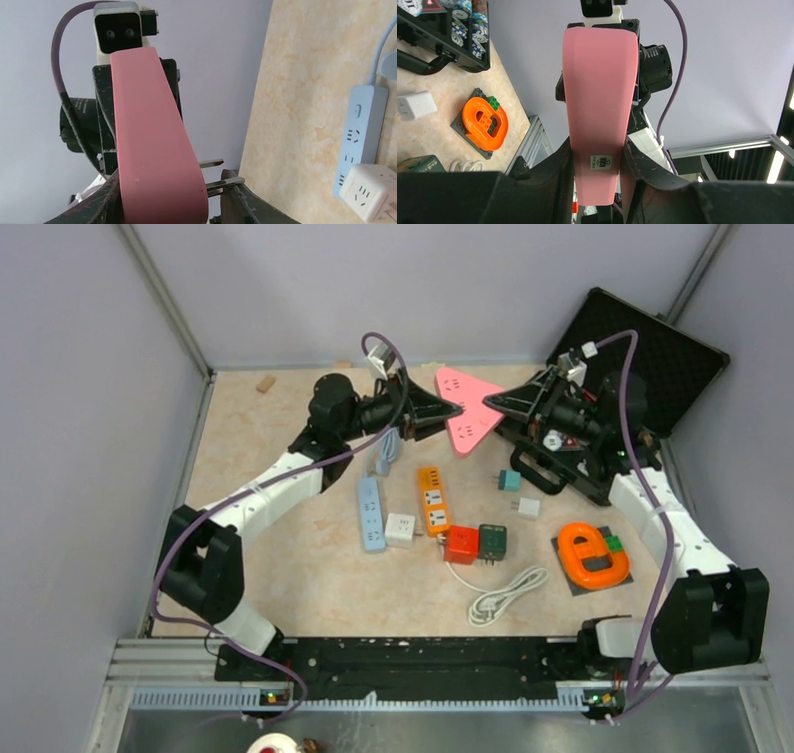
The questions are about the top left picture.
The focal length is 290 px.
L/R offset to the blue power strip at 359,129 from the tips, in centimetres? Right: 25.2 centimetres
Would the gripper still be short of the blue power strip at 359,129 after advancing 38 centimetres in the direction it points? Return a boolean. False
